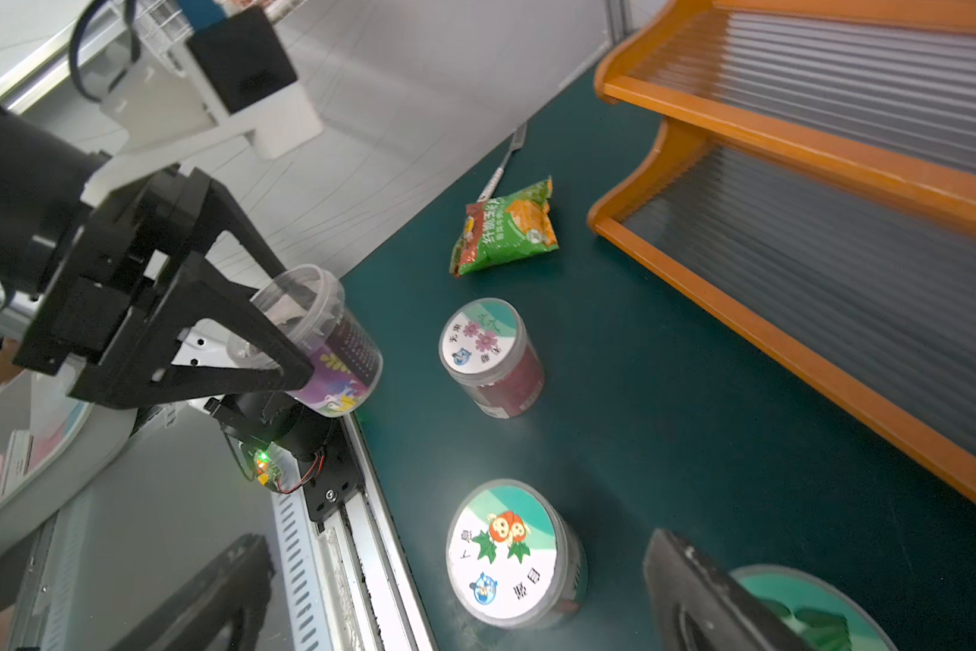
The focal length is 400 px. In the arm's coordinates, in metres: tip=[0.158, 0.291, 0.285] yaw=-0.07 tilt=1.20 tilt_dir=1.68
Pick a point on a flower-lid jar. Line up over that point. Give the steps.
Flower-lid jar: pixel (488, 357)
Where the gripper would land: (609, 650)
Gap right in the picture ≈ -0.049 m
Gap up in the picture ≈ 0.195 m
Picture right, in the arm's axes = (cos(yaw), sin(yaw)) = (cos(-0.07), sin(-0.07)) = (0.998, -0.070)
Picture up, in the arm's axes = (-sin(yaw), cos(yaw)) = (0.070, 0.998)
Move = gap right * picture right + gap up * picture up = -0.049 * (0.998, -0.070) + 0.195 * (0.070, 0.998) = (-0.035, 0.198) m
Goal = tip + move = (0.158, 0.291) + (-0.035, 0.198) = (0.123, 0.489) m
Length of the move = sqrt((-0.035)^2 + 0.198^2) = 0.201 m
Lined up already (within 0.02 m)? 0.201 >= 0.02, so no
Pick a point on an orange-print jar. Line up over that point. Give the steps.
Orange-print jar: pixel (512, 554)
Where the gripper would land: (609, 650)
Gap right in the picture ≈ -0.040 m
Gap up in the picture ≈ 0.043 m
Picture right, in the arm's axes = (cos(yaw), sin(yaw)) = (cos(-0.07), sin(-0.07)) = (0.998, -0.070)
Picture up, in the arm's axes = (-sin(yaw), cos(yaw)) = (0.070, 0.998)
Move = gap right * picture right + gap up * picture up = -0.040 * (0.998, -0.070) + 0.043 * (0.070, 0.998) = (-0.037, 0.046) m
Goal = tip + move = (0.158, 0.291) + (-0.037, 0.046) = (0.121, 0.337) m
Length of the move = sqrt((-0.037)^2 + 0.046^2) = 0.059 m
Lined up already (within 0.02 m)? 0.059 >= 0.02, so no
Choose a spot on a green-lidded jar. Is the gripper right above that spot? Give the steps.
Green-lidded jar: pixel (813, 622)
Where the gripper would land: (609, 650)
Gap right in the picture ≈ 0.109 m
Gap up in the picture ≈ 0.004 m
Picture right, in the arm's axes = (cos(yaw), sin(yaw)) = (cos(-0.07), sin(-0.07)) = (0.998, -0.070)
Picture up, in the arm's axes = (-sin(yaw), cos(yaw)) = (0.070, 0.998)
Move = gap right * picture right + gap up * picture up = 0.109 * (0.998, -0.070) + 0.004 * (0.070, 0.998) = (0.109, -0.004) m
Goal = tip + move = (0.158, 0.291) + (0.109, -0.004) = (0.267, 0.287) m
Length of the move = sqrt(0.109^2 + (-0.004)^2) = 0.109 m
Lined up (within 0.02 m)? 0.109 >= 0.02, so no
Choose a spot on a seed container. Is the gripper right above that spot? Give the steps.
Seed container: pixel (329, 351)
Where the gripper would land: (609, 650)
Gap right in the picture ≈ -0.087 m
Gap up in the picture ≈ 0.106 m
Picture right, in the arm's axes = (cos(yaw), sin(yaw)) = (cos(-0.07), sin(-0.07)) = (0.998, -0.070)
Picture up, in the arm's axes = (-sin(yaw), cos(yaw)) = (0.070, 0.998)
Move = gap right * picture right + gap up * picture up = -0.087 * (0.998, -0.070) + 0.106 * (0.070, 0.998) = (-0.079, 0.112) m
Goal = tip + move = (0.158, 0.291) + (-0.079, 0.112) = (0.079, 0.403) m
Length of the move = sqrt((-0.079)^2 + 0.112^2) = 0.137 m
Lined up (within 0.02 m)? 0.137 >= 0.02, so no
